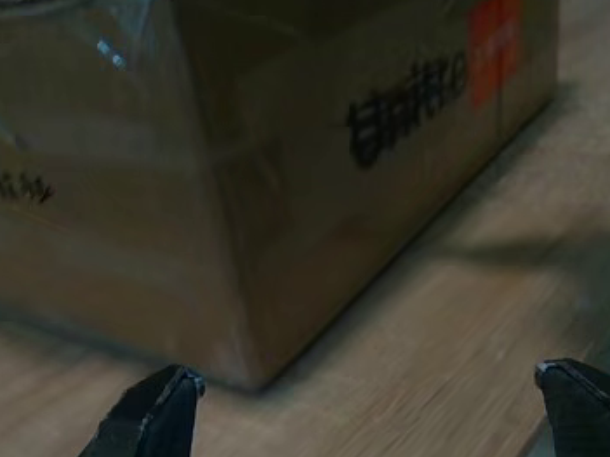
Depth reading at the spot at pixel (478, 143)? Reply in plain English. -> It's roughly 49.6 cm from the lens.
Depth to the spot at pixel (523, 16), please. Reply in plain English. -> I'd estimate 53.5 cm.
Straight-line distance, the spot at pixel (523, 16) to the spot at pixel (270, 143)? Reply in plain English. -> Looks like 31.0 cm.
